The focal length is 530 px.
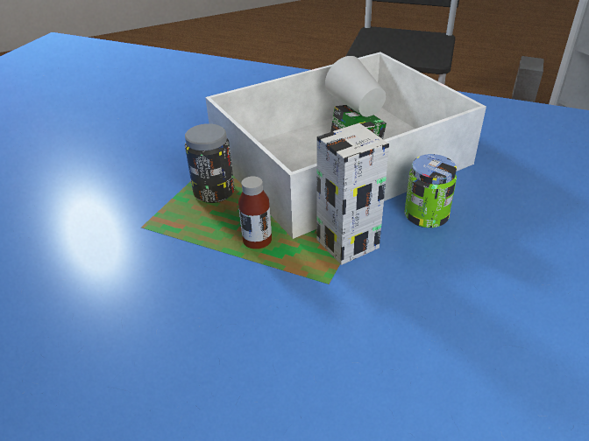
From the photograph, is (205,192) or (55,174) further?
(55,174)

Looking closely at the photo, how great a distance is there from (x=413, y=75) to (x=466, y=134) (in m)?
0.191

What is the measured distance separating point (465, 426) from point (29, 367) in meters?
0.523

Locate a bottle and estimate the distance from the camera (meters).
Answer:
(254, 213), 0.782 meters

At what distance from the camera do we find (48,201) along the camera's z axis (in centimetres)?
93.8

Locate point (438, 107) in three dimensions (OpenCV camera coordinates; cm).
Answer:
(27.9, -22.0, 101.7)

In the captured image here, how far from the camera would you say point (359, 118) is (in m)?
0.994

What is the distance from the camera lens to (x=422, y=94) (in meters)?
1.047

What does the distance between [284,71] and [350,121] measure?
1.380 ft

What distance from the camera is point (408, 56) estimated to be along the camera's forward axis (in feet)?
7.269

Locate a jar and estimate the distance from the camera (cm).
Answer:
(209, 163), 86.5 cm

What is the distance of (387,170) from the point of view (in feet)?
2.866

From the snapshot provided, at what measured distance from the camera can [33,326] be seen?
0.719m

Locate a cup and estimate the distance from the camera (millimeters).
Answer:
[355,86], 978 millimeters

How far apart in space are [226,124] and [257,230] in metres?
0.225

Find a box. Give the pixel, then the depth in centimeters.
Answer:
(351, 191), 71.3 centimeters

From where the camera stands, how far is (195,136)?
861mm

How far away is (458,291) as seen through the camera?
0.742 metres

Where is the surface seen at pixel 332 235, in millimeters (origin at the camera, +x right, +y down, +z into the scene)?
(56, 22, 782)

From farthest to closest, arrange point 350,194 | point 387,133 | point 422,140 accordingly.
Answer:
1. point 387,133
2. point 422,140
3. point 350,194

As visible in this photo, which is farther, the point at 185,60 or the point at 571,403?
the point at 185,60
